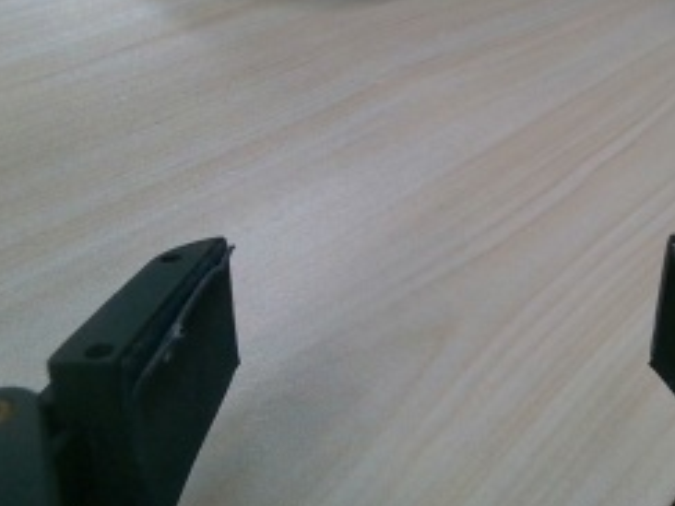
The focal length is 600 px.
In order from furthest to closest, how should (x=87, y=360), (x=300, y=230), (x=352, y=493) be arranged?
(x=300, y=230)
(x=352, y=493)
(x=87, y=360)

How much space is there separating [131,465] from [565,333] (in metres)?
0.130

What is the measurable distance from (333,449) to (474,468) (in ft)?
0.114

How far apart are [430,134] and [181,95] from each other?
0.076m

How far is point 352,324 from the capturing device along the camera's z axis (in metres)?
0.155

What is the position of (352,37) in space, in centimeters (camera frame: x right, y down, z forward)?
(0.6, -7.3, 20.2)

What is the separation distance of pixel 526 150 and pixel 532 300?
0.055m

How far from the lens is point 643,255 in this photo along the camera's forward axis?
0.184 meters

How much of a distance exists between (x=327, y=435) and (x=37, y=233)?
0.276 ft

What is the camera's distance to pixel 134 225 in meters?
0.155

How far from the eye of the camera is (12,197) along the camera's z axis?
5.99 inches

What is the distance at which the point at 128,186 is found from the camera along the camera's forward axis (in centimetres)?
16.0

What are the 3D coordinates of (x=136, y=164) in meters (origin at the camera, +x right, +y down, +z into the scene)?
(-0.053, -0.024, 0.163)

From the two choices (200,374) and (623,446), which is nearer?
(200,374)

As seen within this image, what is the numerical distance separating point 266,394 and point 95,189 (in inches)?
2.69

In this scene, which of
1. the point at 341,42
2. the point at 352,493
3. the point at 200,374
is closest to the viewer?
the point at 200,374

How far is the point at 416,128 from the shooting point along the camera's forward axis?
189 millimetres

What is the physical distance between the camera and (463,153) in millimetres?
188

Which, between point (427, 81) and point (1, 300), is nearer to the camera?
point (1, 300)

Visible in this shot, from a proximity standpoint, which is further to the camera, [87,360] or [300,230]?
[300,230]

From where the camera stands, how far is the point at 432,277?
0.165 m

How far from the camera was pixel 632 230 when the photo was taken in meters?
0.188

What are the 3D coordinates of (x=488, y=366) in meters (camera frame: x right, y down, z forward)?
(0.040, 0.030, 0.157)
